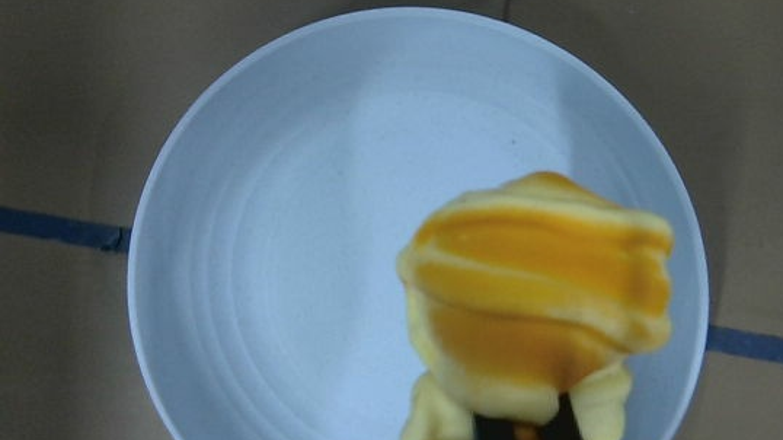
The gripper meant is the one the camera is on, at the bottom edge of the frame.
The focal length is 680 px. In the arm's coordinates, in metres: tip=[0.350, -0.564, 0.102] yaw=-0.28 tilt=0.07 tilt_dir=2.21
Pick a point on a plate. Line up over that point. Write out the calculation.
Plate: pixel (299, 174)
Spot straight below the gripper: (514, 309)
Offset right in the picture ~ -0.080 m
Offset up in the picture ~ 0.054 m
Picture right, in the arm's axes = (cos(yaw), sin(yaw)) = (cos(-0.28), sin(-0.28)) = (0.961, -0.276)
Picture up, in the arm's axes = (-sin(yaw), cos(yaw)) = (0.276, 0.961)
Move = offset right * picture right + offset up * picture up = -0.080 * (0.961, -0.276) + 0.054 * (0.276, 0.961) = (-0.062, 0.074) m
New position = tip + move = (0.350, -0.564) + (-0.062, 0.074) = (0.288, -0.490) m
Length of the move = sqrt((-0.062)**2 + 0.074**2) = 0.097 m
Lined up to begin with (within 0.02 m)? 0.097 >= 0.02, so no
